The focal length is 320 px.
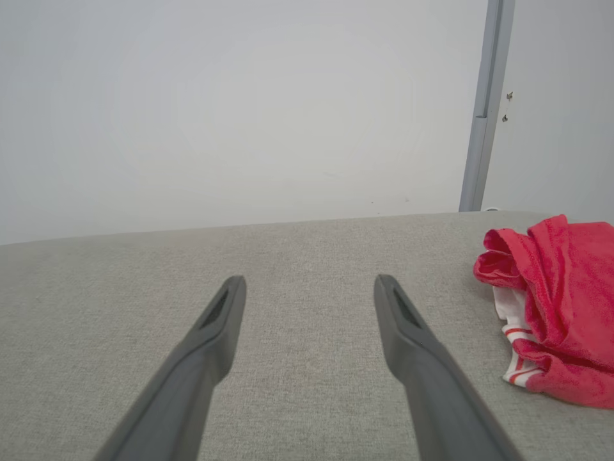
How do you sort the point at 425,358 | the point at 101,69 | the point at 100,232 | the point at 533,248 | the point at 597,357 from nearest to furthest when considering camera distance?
the point at 425,358 < the point at 597,357 < the point at 533,248 < the point at 101,69 < the point at 100,232

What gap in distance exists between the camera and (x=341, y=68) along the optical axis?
0.527m

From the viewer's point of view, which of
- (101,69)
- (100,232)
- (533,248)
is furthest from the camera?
(100,232)

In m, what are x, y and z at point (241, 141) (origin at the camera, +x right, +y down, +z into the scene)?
(-0.121, -0.166, 0.583)

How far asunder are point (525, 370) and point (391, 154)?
45.0 cm

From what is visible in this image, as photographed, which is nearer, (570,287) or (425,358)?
(425,358)

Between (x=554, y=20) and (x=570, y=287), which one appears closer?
(x=570, y=287)

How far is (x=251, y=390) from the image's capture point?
0.739ft

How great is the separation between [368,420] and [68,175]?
696 millimetres

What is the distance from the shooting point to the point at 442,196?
2.073 feet

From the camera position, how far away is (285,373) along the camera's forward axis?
23.4cm

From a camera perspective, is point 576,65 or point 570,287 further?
point 576,65

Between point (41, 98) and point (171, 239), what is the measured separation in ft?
1.281

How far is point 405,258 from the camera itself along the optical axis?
1.133 ft

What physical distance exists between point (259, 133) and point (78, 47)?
12.78 inches

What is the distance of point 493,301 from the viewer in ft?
0.919

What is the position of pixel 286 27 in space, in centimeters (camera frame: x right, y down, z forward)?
(-3.3, -32.4, 49.8)

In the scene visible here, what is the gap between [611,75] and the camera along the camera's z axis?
0.575 m

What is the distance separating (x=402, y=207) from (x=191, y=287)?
1.495 ft

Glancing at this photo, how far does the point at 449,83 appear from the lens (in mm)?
537

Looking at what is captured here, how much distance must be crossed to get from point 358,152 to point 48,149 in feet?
1.945

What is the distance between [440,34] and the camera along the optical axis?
0.504 metres

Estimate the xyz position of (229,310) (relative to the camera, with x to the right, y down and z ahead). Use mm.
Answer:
(-22, 23, 90)
